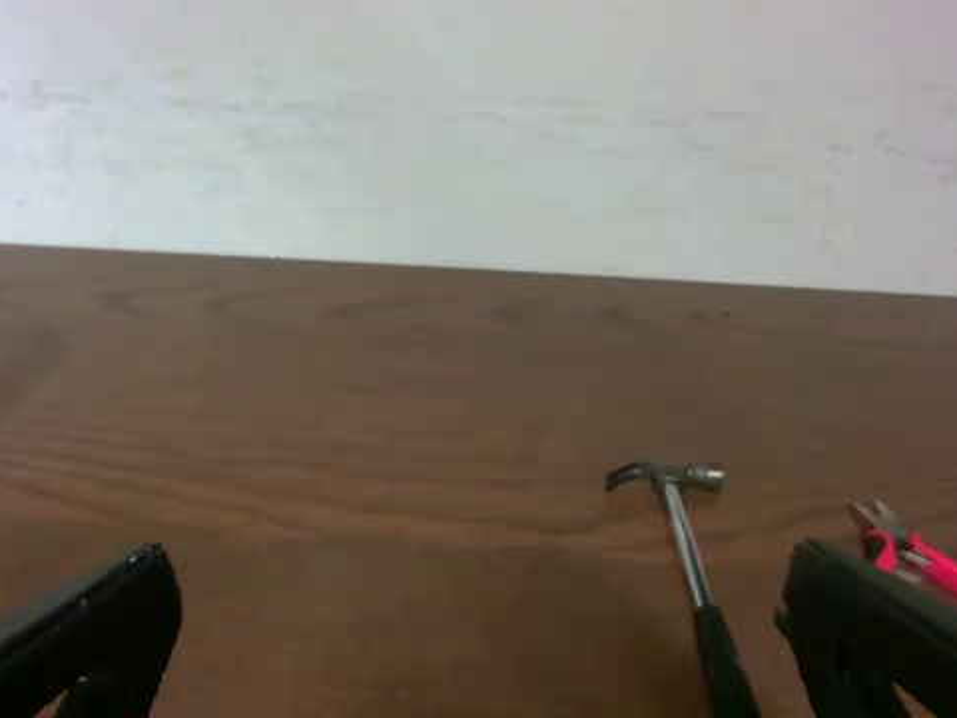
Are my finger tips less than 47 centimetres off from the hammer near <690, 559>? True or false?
True.
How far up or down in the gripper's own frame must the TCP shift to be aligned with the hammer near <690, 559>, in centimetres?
14.5 centimetres down.
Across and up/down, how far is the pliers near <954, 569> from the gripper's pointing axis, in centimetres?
23.1 centimetres right, 14.8 centimetres down.
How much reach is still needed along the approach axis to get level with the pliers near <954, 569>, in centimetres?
About 16.6 centimetres.
